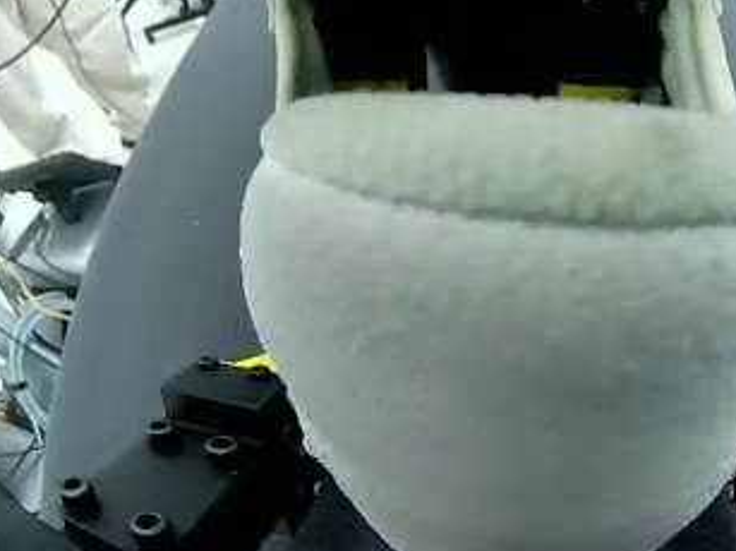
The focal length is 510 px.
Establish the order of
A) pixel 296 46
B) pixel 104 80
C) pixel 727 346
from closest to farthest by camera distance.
pixel 727 346 < pixel 296 46 < pixel 104 80

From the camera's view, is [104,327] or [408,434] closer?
[408,434]

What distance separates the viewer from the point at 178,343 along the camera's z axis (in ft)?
0.56

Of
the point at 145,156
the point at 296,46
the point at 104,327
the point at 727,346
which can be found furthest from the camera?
the point at 145,156

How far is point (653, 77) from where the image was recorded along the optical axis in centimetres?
9.1

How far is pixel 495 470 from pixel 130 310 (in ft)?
0.55

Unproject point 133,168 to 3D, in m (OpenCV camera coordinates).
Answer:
(-0.117, -0.043, 0.227)

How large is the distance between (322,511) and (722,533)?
0.10m

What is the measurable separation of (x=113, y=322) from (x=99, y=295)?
0.02 m

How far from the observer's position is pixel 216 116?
22.7 cm

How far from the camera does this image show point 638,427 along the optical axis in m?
0.05

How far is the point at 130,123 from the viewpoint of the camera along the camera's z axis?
4.352 feet

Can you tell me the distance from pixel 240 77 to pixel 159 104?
5.1 cm

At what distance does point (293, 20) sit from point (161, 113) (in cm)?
17.4

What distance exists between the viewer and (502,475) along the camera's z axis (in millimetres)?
55

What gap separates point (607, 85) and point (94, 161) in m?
0.93

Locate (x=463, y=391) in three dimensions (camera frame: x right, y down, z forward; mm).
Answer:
(9, 12, 50)

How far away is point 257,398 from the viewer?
0.08m

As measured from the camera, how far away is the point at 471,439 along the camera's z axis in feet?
0.17

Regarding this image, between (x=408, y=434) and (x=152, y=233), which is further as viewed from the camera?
(x=152, y=233)

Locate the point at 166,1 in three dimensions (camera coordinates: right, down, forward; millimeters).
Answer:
(-1001, -1123, 1944)

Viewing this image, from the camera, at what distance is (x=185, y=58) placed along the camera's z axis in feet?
0.87

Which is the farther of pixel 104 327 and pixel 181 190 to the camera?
pixel 181 190
